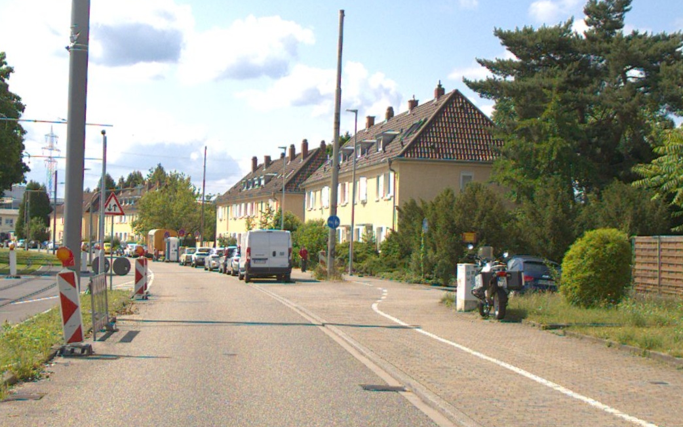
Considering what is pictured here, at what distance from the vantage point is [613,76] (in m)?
55.6

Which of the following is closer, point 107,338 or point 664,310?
point 107,338

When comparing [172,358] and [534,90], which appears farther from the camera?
[534,90]

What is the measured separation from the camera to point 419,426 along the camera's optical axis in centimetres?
923

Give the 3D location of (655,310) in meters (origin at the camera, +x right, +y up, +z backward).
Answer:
(6.42, -1.91, -22.34)

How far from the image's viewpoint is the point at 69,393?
11.1 meters

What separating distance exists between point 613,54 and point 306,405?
4667 centimetres

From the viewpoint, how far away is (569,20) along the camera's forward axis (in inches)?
2240

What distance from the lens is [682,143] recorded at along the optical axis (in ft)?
65.5

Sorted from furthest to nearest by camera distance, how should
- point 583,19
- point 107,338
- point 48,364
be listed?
1. point 583,19
2. point 107,338
3. point 48,364

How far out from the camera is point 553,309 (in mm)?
23866

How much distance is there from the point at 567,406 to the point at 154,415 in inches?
161

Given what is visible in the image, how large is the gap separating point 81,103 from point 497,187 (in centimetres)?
3931

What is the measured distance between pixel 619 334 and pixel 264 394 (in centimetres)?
784

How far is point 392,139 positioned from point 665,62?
16687 mm

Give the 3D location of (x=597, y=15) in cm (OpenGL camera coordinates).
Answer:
(1361, 1007, -5823)

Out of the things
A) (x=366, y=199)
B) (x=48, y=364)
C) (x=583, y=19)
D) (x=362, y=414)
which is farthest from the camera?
(x=366, y=199)

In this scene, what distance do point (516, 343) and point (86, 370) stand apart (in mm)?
7345

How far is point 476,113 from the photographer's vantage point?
60970mm

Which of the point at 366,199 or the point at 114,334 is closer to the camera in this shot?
the point at 114,334

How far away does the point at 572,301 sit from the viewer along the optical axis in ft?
81.0

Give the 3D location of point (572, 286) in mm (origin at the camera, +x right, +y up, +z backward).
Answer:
(5230, -1605, -24575)

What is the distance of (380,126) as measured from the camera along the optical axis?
75.6 metres
